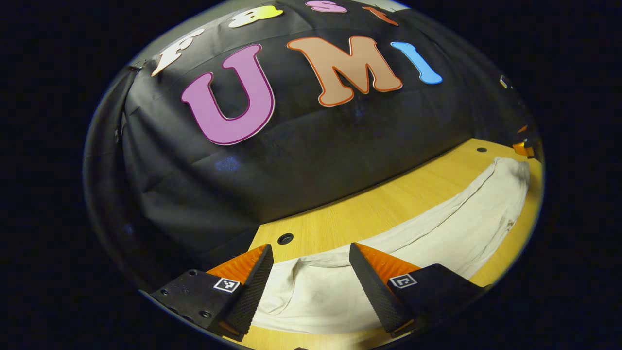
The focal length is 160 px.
Estimate, in the real 3D scene, the distance from the point at (x=253, y=264) to the point at (x=209, y=176). Use centimetres. Number only. Answer: 43.4
How far does the point at (x=413, y=238) lie from the point of view of this shot (centimetres)? Number only. Answer: 23.3
Can you estimate how far the point at (x=413, y=238) is from the point at (x=302, y=110) (centimetres)? Number only. Answer: 43.1
